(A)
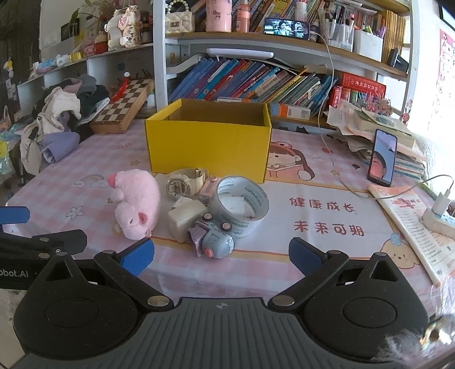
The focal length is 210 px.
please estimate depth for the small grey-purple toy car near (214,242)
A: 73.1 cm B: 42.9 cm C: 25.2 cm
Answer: C
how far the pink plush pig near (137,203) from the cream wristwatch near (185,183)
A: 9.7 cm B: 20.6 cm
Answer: A
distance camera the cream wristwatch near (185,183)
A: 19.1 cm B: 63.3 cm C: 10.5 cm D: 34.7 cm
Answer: D
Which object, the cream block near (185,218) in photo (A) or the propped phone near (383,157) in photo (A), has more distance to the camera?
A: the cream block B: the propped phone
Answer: B
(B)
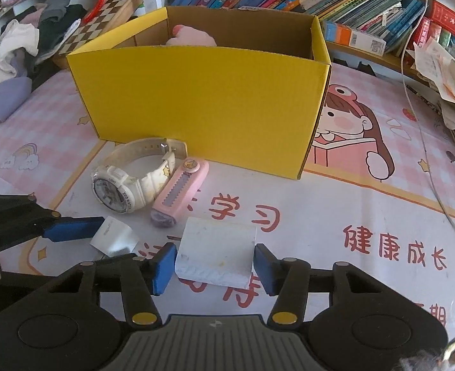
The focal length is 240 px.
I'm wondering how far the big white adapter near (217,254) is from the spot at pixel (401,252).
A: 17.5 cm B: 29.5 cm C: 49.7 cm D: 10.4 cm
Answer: A
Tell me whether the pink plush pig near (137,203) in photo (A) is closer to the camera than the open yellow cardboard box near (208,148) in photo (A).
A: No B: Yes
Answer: B
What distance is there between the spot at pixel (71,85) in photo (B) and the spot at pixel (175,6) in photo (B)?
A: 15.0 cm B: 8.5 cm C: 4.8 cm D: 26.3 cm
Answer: D
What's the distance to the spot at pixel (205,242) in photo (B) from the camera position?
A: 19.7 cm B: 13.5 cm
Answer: B
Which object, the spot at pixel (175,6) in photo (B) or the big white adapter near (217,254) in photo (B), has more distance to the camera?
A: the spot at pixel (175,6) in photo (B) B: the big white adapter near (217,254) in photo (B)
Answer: A
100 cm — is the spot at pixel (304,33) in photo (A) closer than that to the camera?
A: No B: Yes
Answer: B
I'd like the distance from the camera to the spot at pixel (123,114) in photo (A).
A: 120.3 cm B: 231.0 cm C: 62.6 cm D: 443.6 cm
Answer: C
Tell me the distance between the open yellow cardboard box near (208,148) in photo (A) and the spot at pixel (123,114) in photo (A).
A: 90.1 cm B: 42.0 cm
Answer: B
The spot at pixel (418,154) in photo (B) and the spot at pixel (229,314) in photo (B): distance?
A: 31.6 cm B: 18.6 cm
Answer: A
